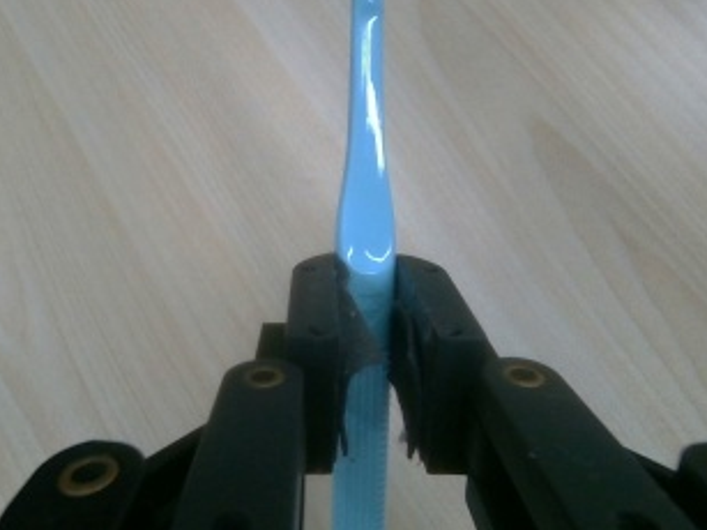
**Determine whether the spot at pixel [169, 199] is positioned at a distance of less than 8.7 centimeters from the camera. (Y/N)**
N

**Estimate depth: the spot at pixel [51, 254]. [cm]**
Maybe 16.7 centimeters.

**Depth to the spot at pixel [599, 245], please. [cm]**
I'd say 17.0 centimeters.

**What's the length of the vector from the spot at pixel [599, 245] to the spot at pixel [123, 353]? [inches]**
approx 6.4 inches

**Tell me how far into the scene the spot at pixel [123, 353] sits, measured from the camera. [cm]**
I'd estimate 16.1 centimeters.

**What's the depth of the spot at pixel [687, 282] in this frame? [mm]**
168 millimeters.

